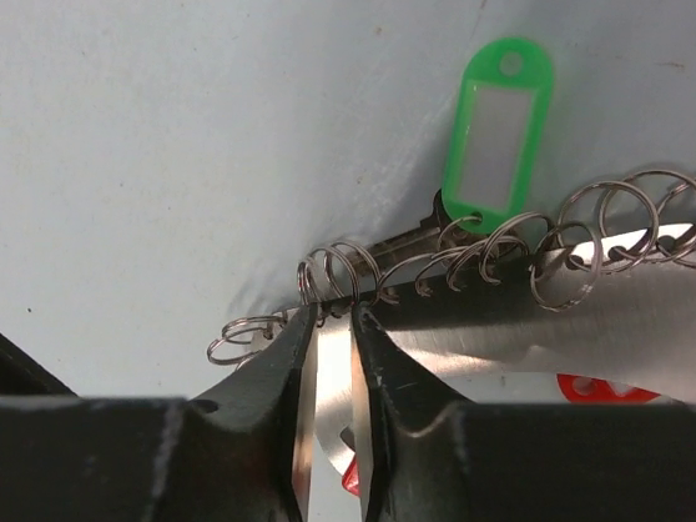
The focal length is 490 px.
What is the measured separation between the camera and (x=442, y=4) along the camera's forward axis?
0.12m

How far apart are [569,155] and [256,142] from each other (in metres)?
0.09

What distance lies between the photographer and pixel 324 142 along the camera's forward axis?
0.15 meters

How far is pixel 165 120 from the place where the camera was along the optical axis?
0.530 ft

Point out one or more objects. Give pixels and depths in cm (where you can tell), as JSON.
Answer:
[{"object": "keyring", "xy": [540, 301]}, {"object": "green tag", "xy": [500, 132], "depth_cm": 12.9}]

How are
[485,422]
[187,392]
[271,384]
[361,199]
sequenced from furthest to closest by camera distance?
[187,392], [361,199], [271,384], [485,422]

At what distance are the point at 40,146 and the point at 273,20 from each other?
0.11 metres

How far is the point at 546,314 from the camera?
0.455 ft

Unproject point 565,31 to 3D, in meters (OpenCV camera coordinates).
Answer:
(0.052, -0.055, 0.117)

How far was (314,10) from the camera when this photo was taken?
0.441 ft

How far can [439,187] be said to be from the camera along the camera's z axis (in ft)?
0.46

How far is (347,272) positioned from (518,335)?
55mm

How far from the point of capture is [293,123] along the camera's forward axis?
147 millimetres

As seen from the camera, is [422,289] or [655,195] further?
[422,289]

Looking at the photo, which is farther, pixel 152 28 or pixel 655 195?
pixel 152 28

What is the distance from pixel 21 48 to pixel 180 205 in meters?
0.08

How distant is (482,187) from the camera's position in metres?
0.14

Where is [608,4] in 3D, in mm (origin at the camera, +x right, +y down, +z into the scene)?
(60, -59, 113)
